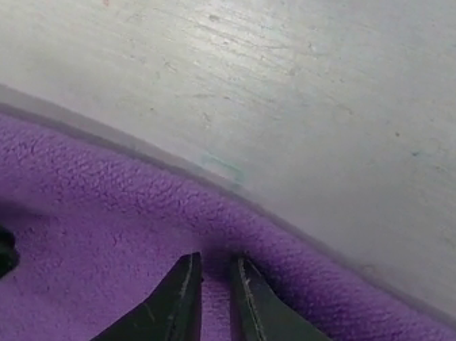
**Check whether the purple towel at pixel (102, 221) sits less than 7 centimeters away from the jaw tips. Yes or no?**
yes

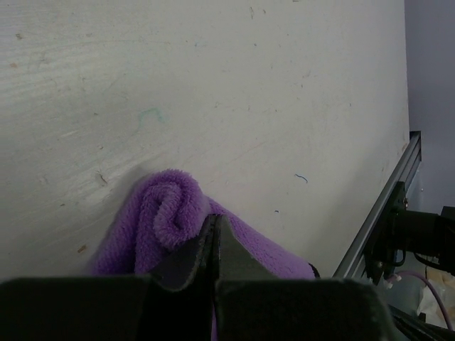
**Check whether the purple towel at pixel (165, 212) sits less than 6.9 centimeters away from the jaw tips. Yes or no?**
yes

